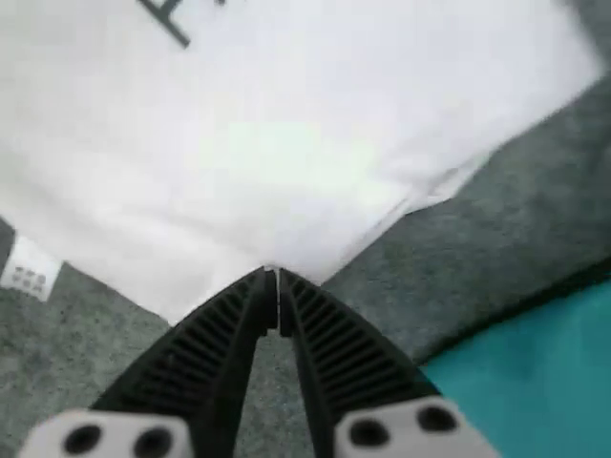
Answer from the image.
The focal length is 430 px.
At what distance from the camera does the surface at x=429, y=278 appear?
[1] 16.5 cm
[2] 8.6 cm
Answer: 1
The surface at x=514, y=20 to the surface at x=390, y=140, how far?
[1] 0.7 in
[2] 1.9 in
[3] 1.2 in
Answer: 2
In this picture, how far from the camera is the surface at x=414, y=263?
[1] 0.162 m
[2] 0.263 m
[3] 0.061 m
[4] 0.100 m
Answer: 1
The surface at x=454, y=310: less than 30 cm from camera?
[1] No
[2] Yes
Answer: 2
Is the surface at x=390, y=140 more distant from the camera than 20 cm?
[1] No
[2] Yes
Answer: 1
